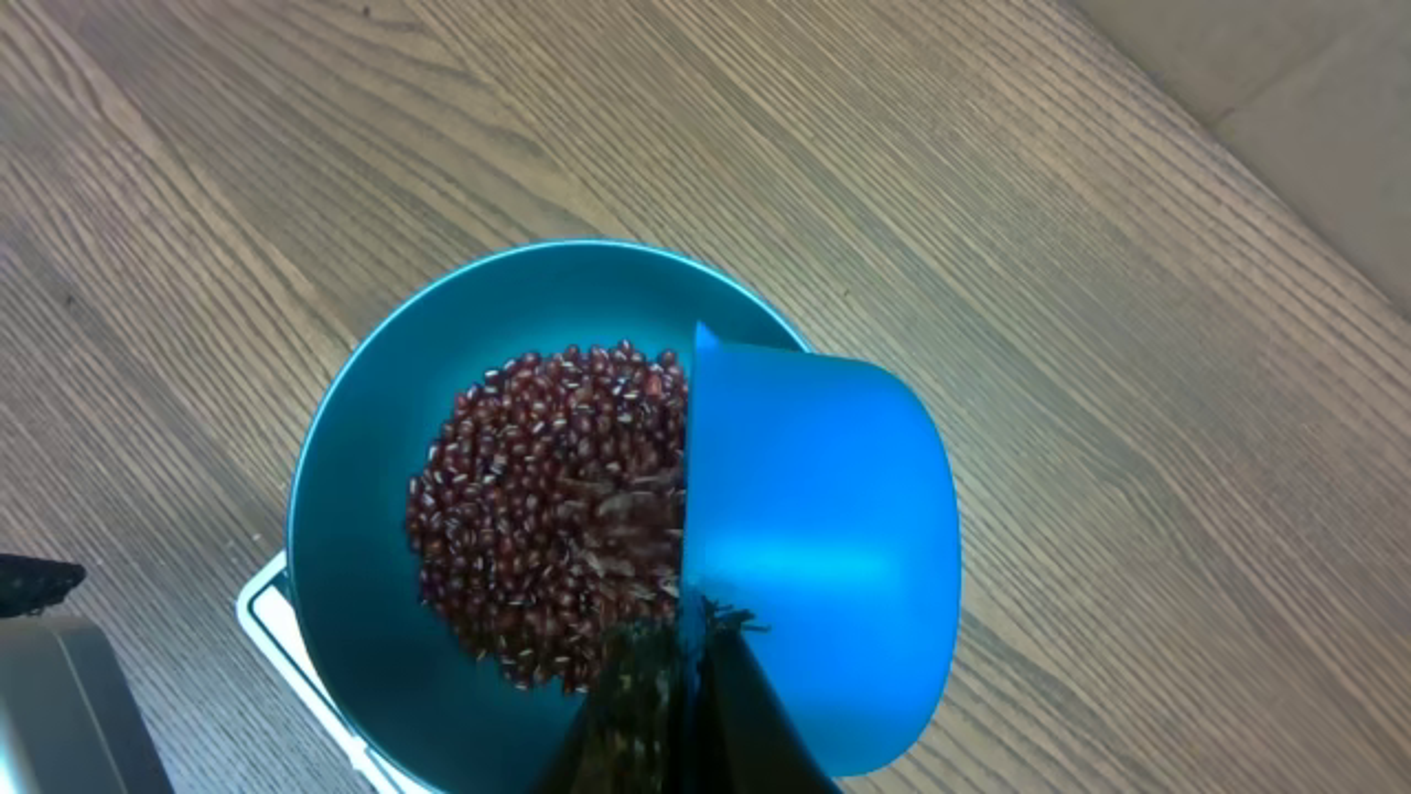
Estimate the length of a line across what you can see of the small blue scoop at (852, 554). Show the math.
Actual size: about 4.1 cm
Edge pixels: (684, 548), (959, 558)
Size in the image = sqrt((959 - 684)^2 + (558 - 548)^2) = 275 px
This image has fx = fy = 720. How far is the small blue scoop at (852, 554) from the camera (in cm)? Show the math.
Depth = focal length * actual size / size in the image = 720 * 4.1 / 275 = 10.7 cm
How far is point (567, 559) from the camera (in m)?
0.25
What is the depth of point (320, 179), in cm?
32.3
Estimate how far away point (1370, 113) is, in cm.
30.6
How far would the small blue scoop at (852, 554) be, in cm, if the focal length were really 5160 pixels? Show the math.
Depth = focal length * actual size / size in the image = 5160 * 4.1 / 275 = 76.9 cm
